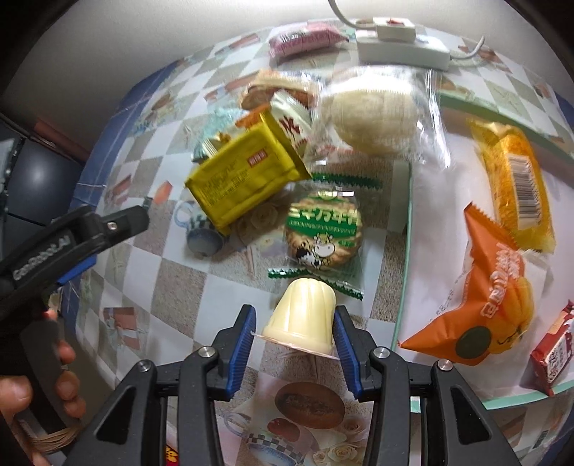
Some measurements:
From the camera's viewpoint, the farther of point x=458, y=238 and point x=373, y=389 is point x=458, y=238.
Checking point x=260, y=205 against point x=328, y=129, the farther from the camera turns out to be point x=260, y=205.
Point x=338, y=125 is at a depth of 11.7 centimetres.
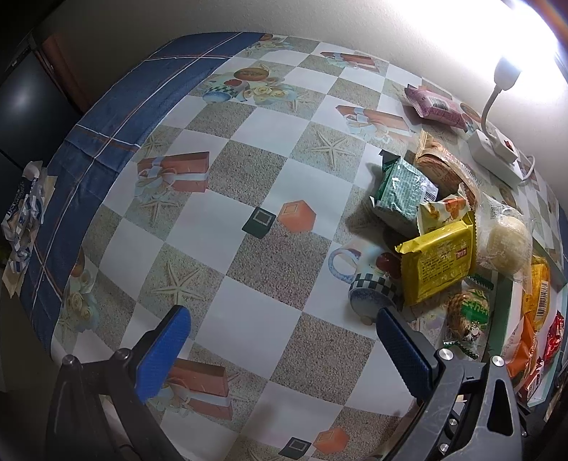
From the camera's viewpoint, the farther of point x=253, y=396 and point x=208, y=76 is point x=208, y=76.
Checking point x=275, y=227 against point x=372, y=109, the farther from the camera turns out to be point x=372, y=109.
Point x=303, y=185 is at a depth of 19.6 centimetres.
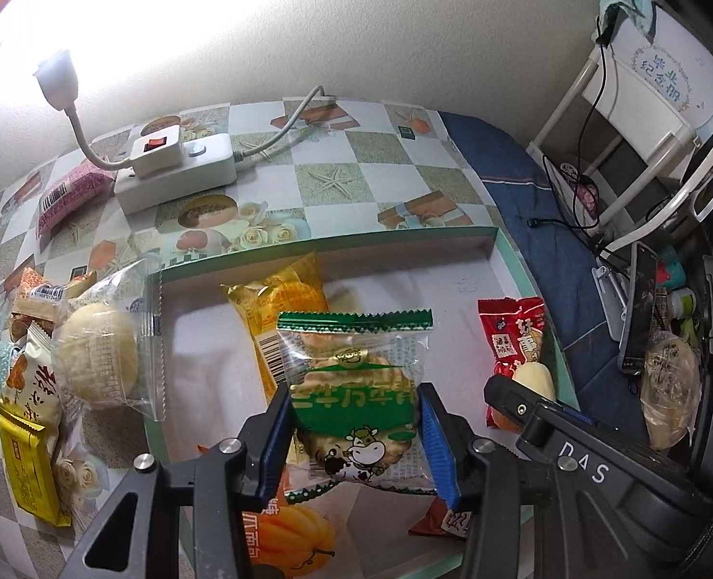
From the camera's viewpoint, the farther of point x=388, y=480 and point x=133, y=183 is point x=133, y=183.
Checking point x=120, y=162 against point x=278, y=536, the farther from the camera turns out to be point x=120, y=162.
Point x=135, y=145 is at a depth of 18.2 centimetres.
